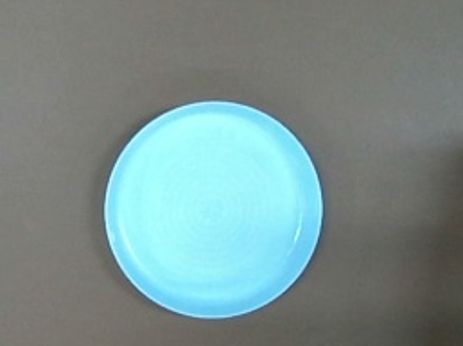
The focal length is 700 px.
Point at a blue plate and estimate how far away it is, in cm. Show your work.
Position in the image: (214, 205)
Edge pixels: (104, 210), (322, 210)
Size in pixels = 322 - 104 = 218 px
Real size ≈ 18.8 cm
Distance from the camera = focal length * real size / size in pixels = 700 * 18.8 / 218 = 60.4 cm
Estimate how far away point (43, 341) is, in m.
0.620
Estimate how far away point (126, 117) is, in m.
0.605
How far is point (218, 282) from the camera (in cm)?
61.3
